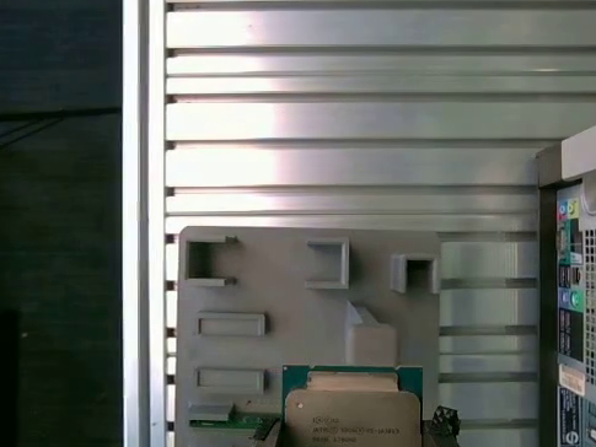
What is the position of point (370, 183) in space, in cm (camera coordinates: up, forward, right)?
(3.4, 41.3, 6.2)

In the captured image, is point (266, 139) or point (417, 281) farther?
point (266, 139)

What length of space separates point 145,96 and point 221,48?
0.254 ft

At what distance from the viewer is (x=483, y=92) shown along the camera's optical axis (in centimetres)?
41.1

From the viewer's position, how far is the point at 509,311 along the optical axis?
1.311 feet

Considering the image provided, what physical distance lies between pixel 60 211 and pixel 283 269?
1074 mm

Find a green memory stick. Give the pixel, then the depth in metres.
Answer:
(232, 423), 0.381 metres

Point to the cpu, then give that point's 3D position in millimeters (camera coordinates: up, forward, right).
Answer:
(349, 442), at (-68, 148, 16)

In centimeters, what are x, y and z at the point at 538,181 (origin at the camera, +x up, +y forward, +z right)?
(3.4, 38.5, 19.5)

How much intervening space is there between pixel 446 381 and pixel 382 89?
25.4cm

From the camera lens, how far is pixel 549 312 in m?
0.38

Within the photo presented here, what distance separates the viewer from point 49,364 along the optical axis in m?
1.26

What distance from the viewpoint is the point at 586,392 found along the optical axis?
0.33 meters

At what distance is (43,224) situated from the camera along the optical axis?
1.29 m

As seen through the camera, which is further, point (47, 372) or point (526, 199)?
point (47, 372)

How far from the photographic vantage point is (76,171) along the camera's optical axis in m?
1.30

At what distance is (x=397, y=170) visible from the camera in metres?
0.41

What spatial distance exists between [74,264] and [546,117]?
3.910 feet

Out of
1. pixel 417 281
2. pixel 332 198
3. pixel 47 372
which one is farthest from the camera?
pixel 47 372
